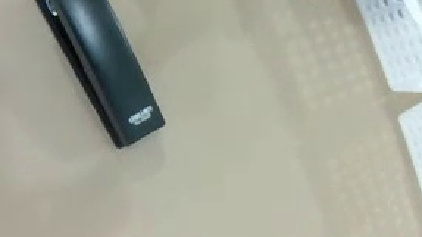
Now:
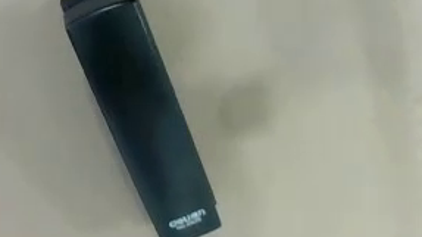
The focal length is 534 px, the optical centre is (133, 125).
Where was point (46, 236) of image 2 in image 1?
[36, 172]
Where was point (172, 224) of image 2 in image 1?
[131, 120]
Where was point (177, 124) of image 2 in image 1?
[122, 40]
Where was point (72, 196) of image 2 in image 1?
[53, 136]
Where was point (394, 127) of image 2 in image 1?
[274, 61]
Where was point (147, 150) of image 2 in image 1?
[106, 59]
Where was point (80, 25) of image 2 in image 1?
out of view
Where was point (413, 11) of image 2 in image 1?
out of view
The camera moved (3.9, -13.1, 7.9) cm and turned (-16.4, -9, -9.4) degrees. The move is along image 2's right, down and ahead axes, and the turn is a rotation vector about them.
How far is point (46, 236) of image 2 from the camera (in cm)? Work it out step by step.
In image 1: (36, 172)
Lens distortion: small
Without the rotation = (36, 172) rotated by (16.4, 9, 9.4) degrees = (126, 9)
Shift in y = 9 - 236 = -227 px
Pixels from centre = 9 - 125 = -116 px
Depth = (focal length × move down - pixels from centre × move ahead) / shift = (534 × (-13.1) - (-116) × 7.9) / (-227) = (-6995.4 - (-916.4)) / (-227) = -6079 / (-227) = 26.8 cm
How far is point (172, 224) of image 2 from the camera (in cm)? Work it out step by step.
In image 1: (131, 120)
Lens distortion: small
Without the rotation = (131, 120) rotated by (16.4, 9, 9.4) degrees = (232, -31)
Shift in y = -31 - 224 = -255 px
Pixels from centre = -31 - 125 = -156 px
Depth = (focal length × move down - pixels from centre × move ahead) / shift = (534 × (-13.1) - (-156) × 7.9) / (-255) = (-6995.4 - (-1232.4)) / (-255) = -5763 / (-255) = 22.6 cm
